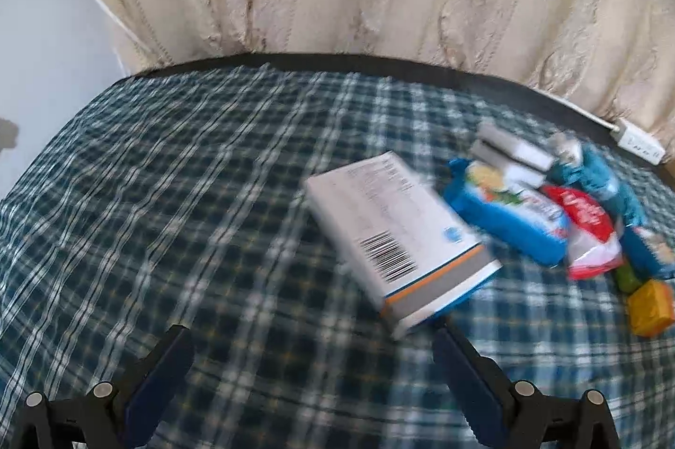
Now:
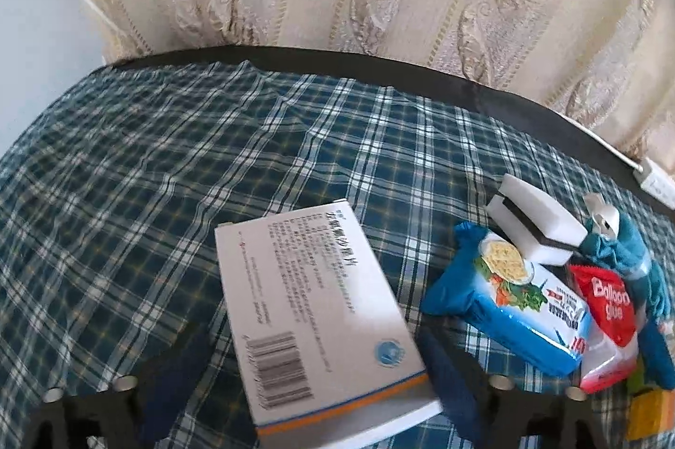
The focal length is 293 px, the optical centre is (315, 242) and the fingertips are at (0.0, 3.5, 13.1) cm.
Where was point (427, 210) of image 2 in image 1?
[427, 156]
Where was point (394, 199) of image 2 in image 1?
[402, 151]
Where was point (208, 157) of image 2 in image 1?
[253, 132]
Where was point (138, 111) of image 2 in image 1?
[179, 106]
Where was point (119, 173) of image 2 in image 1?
[176, 149]
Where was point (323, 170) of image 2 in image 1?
[347, 135]
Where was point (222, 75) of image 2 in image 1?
[247, 76]
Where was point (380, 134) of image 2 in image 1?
[385, 110]
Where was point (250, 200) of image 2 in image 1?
[296, 156]
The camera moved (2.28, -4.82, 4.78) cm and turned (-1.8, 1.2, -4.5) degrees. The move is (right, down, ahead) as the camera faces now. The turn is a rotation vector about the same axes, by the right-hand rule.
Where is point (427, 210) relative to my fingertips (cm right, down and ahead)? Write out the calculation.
Match in image 1: (427, 156)
Lens distortion: too large to triangulate
Depth ≈ 16.1 cm
Right of the camera ≈ 6.5 cm
Down from the camera ≈ -1.9 cm
Offset = (right, down, depth) − fingertips = (6.5, -1.9, 16.1) − (0.0, 3.5, 13.1) = (6.5, -5.4, 3.0) cm
Between the fingers? no
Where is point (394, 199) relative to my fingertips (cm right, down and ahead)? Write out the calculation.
Match in image 1: (402, 151)
Lens distortion: too large to triangulate
Depth ≈ 16.5 cm
Right of the camera ≈ 4.6 cm
Down from the camera ≈ -2.5 cm
Offset = (right, down, depth) − fingertips = (4.6, -2.5, 16.5) − (0.0, 3.5, 13.1) = (4.6, -6.0, 3.4) cm
Between the fingers? no
